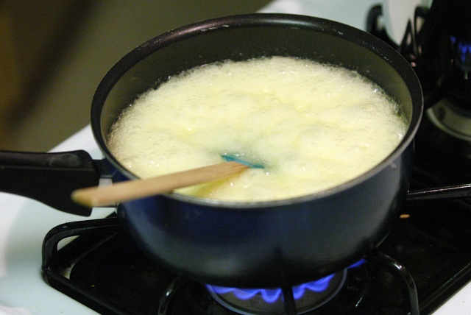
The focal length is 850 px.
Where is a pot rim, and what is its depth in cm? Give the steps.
Location: (265, 22)
Endpoints: (94, 96), (421, 90)
Size in pixels = sqrt((421 - 94)^2 + (96 - 90)^2) = 327 px
Real size ≈ 22.2 cm
Depth = focal length * real size / size in pixels = 850 * 22.2 / 327 = 57.7 cm
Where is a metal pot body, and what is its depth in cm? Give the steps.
Location: (264, 224)
Endpoints: (138, 47), (363, 255)
Size in pixels = sqrt((363 - 138)^2 + (255 - 47)^2) = 306 px
Real size ≈ 18.0 cm
Depth = focal length * real size / size in pixels = 850 * 18.0 / 306 = 50.0 cm
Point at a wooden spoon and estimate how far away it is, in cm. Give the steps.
Location: (153, 185)
Endpoints: (72, 199), (249, 165)
Size in pixels = sqrt((249 - 72)^2 + (199 - 165)^2) = 180 px
Real size ≈ 9.7 cm
Depth = focal length * real size / size in pixels = 850 * 9.7 / 180 = 45.8 cm
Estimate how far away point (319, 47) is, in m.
0.632
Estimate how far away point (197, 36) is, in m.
0.618
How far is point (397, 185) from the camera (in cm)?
50.5
